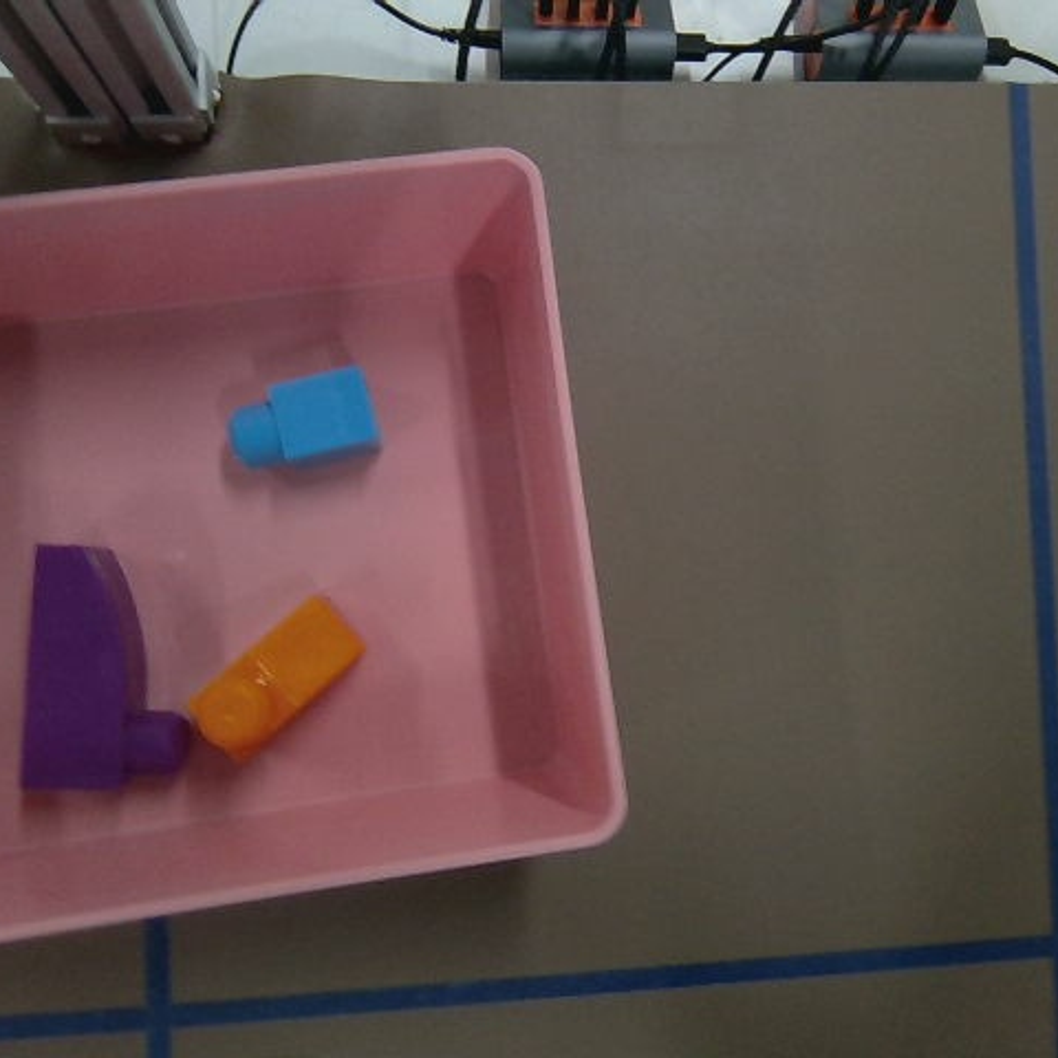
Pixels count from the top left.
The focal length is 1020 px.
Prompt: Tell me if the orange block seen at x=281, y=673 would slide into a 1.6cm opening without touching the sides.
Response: no

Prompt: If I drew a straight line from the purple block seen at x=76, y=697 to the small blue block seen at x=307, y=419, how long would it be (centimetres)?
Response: 14.0cm

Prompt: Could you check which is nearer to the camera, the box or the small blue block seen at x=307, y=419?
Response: the box

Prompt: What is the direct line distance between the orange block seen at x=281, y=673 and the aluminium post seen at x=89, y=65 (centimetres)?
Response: 24.2cm

